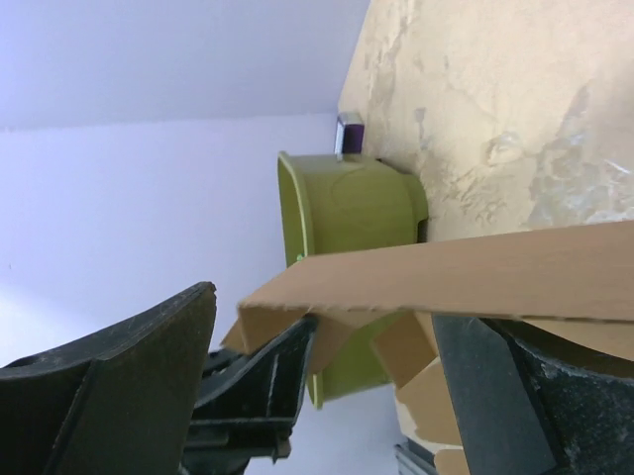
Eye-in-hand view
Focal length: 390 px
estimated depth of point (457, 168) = 43 centimetres.
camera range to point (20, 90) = 66 centimetres.
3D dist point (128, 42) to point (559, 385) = 73 centimetres.
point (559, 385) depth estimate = 7 centimetres.
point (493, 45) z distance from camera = 34 centimetres.
